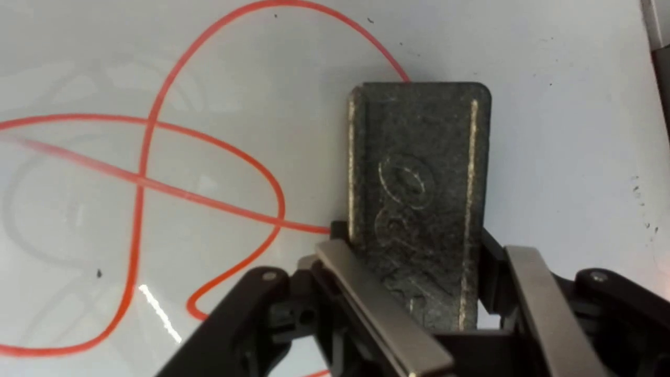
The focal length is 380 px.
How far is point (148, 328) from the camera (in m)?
0.15
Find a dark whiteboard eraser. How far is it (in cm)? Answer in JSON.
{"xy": [418, 157], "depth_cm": 13.4}
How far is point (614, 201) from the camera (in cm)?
22.3
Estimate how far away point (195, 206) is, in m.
0.15
